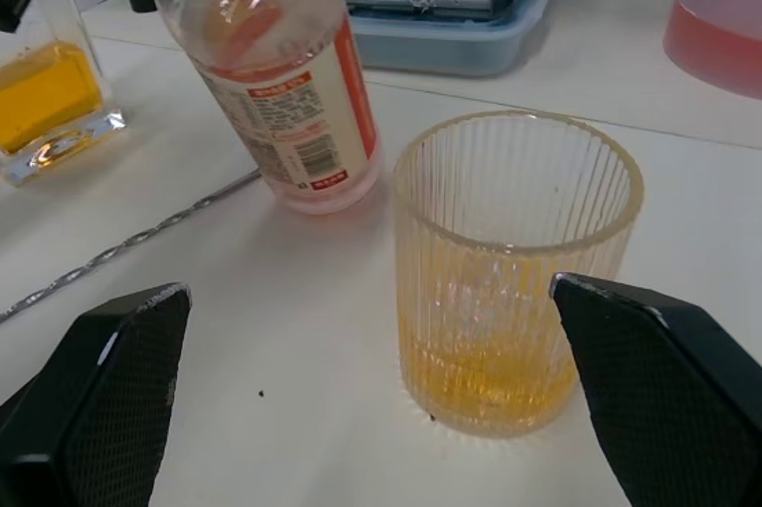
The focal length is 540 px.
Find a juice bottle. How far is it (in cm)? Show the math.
Position in the image: (285, 75)
Endpoints: (223, 112), (351, 30)
Apparent span = sqrt((351 - 223)**2 + (112 - 30)**2) = 152 px
Physical span ~ 6.1 cm
Depth = focal length * physical span / apparent span = 540 * 6.1 / 152 = 21.7 cm
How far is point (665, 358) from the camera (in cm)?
6.9
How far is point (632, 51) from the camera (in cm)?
38.0
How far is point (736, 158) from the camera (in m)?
0.29
